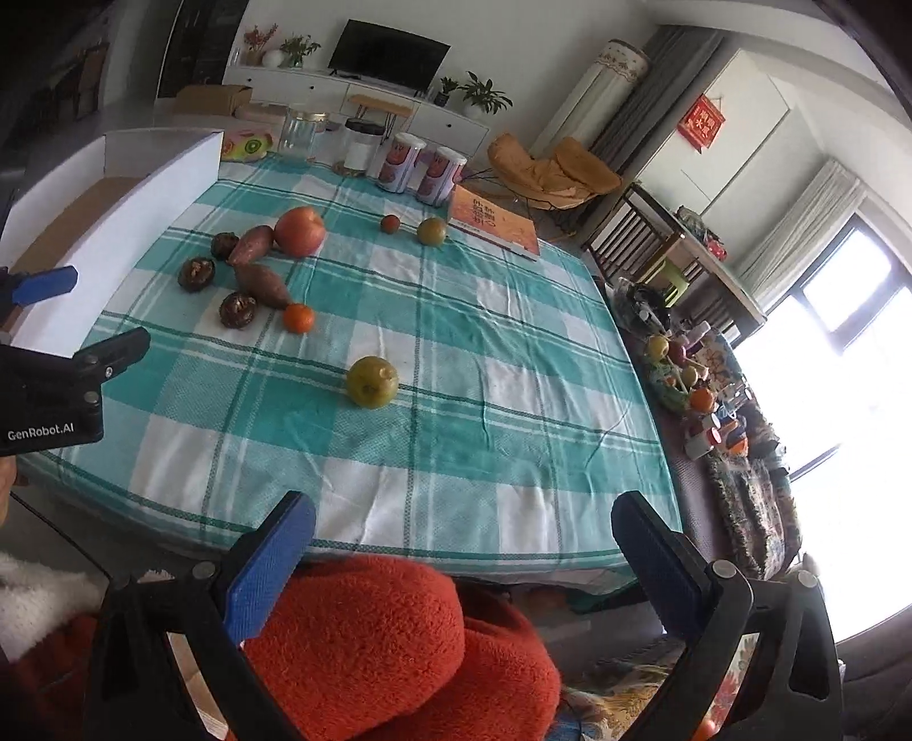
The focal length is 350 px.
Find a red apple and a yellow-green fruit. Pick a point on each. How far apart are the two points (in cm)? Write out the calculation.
Red apple: pixel (299, 229), depth ≈ 36.7 cm
Yellow-green fruit: pixel (371, 382), depth ≈ 31.1 cm
Offset in the image plane ≈ 22.5 cm
Depth offset = 36.7 − 31.1 = 5.6 cm
Distance = √(offset in the image plane² + depth offset²) = √(22.5² + 5.6²) = 23.2 cm
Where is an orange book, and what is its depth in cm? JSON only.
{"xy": [473, 214], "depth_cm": 64.4}
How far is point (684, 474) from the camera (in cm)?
65.6
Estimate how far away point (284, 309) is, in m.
0.345
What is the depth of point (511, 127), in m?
2.295
